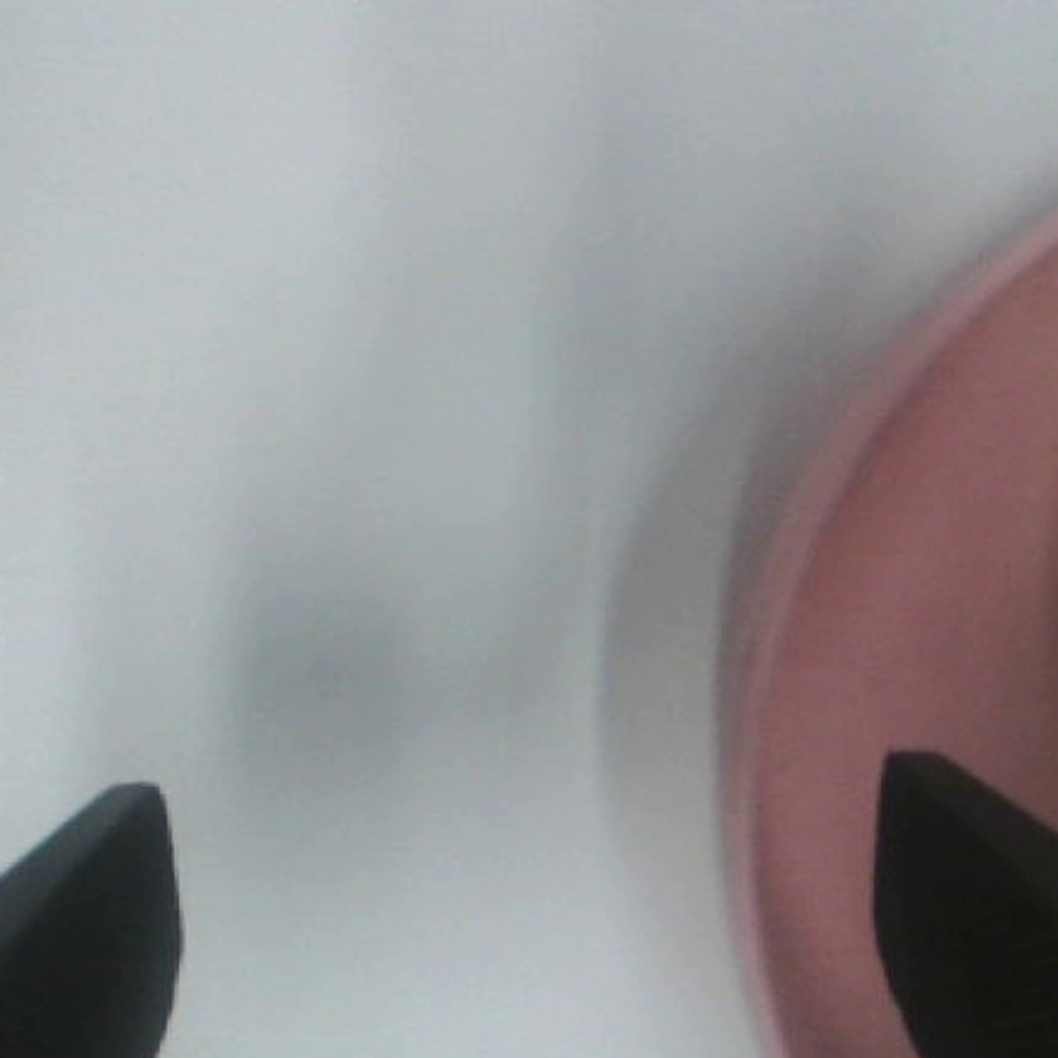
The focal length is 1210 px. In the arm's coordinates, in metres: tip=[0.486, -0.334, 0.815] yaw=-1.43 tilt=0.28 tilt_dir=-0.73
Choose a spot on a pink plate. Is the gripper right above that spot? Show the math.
Pink plate: pixel (979, 587)
Where the gripper would land: (411, 668)
Offset right in the image ≈ 0.086 m
Offset up in the image ≈ 0.011 m
Image right, in the arm's axes = (cos(yaw), sin(yaw)) = (cos(-1.43), sin(-1.43)) = (0.140, -0.990)
Image up, in the arm's axes = (-sin(yaw), cos(yaw)) = (0.990, 0.140)
Move = offset right × image right + offset up × image up = 0.086 × (0.140, -0.990) + 0.011 × (0.990, 0.140) = (0.023, -0.084) m
Target = tip + move = (0.486, -0.334) + (0.023, -0.084) = (0.509, -0.418) m
Length of the move = √(0.023² + (-0.084)²) = 0.087 m
Lined up (within 0.02 m)? 0.087 ≥ 0.02, so no
